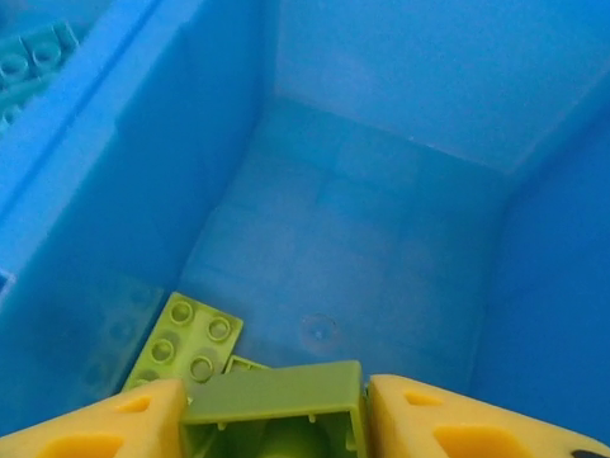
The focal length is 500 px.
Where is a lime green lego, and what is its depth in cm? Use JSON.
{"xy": [275, 447], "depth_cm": 8.5}
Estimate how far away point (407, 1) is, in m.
0.185
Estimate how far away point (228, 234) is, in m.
0.223
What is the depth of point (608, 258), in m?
0.138
